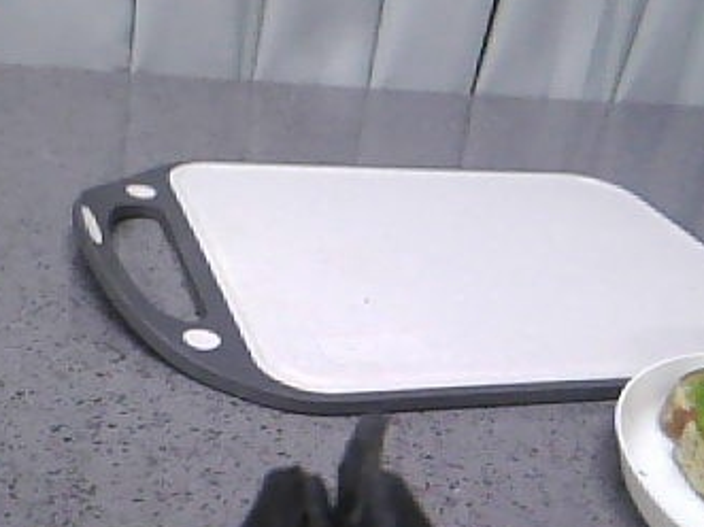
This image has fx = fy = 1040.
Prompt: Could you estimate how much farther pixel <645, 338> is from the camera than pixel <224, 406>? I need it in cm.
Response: 9.9 centimetres.

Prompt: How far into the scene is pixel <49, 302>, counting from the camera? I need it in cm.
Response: 44.3 centimetres.

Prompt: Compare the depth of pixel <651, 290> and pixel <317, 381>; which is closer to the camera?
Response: Pixel <317, 381>.

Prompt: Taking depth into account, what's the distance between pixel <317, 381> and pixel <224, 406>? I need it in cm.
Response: 3.9 centimetres.

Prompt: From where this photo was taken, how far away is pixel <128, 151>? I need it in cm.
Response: 61.3 centimetres.

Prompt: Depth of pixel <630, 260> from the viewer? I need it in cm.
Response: 57.7 centimetres.

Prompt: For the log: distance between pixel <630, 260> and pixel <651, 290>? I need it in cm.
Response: 3.4 centimetres.

